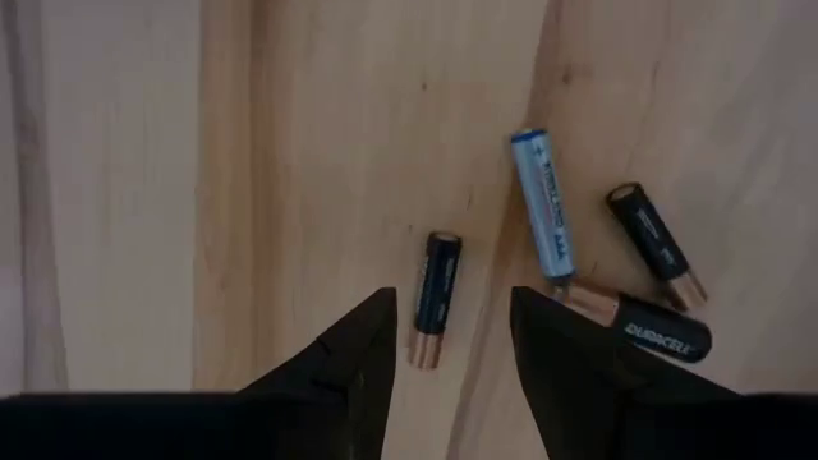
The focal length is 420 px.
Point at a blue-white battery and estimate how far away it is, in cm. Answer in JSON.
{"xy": [532, 139], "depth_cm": 11.1}
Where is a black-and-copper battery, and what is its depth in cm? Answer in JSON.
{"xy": [444, 243], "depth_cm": 12.2}
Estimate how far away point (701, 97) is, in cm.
11.5
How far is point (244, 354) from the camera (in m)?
0.14
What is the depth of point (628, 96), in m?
0.12
